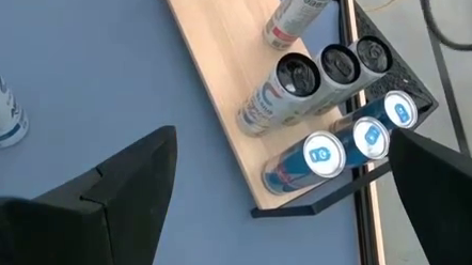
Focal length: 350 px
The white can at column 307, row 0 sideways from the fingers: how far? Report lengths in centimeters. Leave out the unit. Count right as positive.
5.5
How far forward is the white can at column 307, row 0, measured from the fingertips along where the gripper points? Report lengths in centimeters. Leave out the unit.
39.0
